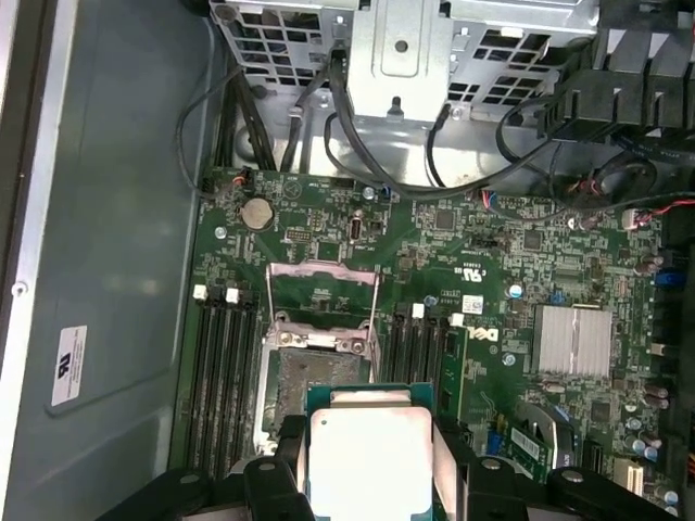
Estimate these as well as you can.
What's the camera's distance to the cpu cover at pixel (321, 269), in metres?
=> Looks like 0.281m.
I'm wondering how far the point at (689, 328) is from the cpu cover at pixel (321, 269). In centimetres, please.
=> Looks like 22.4cm.
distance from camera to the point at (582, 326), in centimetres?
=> About 26.7cm from the camera.
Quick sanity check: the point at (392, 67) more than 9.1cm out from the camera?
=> Yes
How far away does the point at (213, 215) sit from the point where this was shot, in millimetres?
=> The point at (213, 215) sits about 285mm away.
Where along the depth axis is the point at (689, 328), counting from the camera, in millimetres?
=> Approximately 254mm.
